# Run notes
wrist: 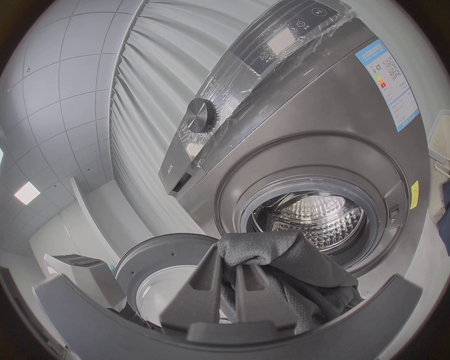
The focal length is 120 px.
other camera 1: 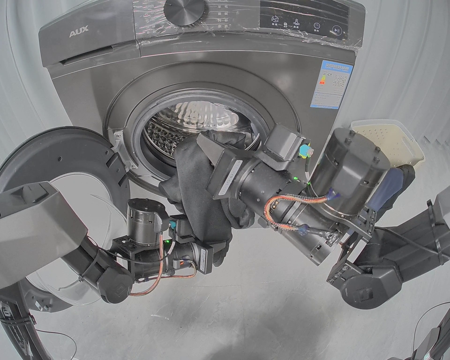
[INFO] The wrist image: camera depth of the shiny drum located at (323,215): 423 mm.
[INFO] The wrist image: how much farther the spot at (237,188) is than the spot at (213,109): 74 mm.
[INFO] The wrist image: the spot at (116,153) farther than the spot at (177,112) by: 1253 mm.
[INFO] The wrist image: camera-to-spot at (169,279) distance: 247 mm.
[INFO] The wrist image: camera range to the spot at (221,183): 256 mm.
